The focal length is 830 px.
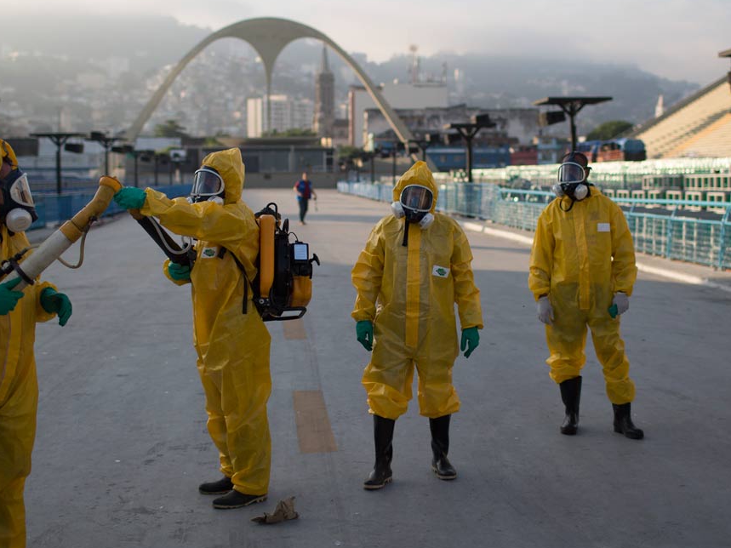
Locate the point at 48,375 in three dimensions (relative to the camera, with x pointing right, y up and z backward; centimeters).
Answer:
(-283, -91, -767)

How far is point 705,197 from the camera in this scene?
2421 cm

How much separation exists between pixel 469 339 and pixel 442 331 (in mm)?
212

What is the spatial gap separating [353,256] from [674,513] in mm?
13627

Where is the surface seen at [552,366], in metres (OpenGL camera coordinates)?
(1.34, -0.66, -5.91)

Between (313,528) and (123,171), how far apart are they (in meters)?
75.4

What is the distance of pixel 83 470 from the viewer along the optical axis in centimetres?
518

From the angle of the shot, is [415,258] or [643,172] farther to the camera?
[643,172]

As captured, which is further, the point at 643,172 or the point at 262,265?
the point at 643,172

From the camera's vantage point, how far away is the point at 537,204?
23581 mm

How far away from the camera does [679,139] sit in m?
53.4

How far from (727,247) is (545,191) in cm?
1089

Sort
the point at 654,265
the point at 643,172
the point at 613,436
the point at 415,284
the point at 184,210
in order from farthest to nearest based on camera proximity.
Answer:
the point at 643,172 > the point at 654,265 > the point at 613,436 > the point at 415,284 > the point at 184,210

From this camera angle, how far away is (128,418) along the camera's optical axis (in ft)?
20.7

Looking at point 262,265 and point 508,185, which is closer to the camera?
point 262,265

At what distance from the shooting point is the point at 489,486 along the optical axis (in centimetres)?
482

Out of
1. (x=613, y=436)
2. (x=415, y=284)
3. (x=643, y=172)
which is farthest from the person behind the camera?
(x=643, y=172)

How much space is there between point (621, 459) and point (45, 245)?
3.64 metres

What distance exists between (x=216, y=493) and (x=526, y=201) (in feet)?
69.1

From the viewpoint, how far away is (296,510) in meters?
4.51

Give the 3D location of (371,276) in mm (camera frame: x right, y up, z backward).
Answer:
(39, -12, -4987)

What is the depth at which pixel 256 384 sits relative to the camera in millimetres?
4476

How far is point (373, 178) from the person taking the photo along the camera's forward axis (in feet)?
203
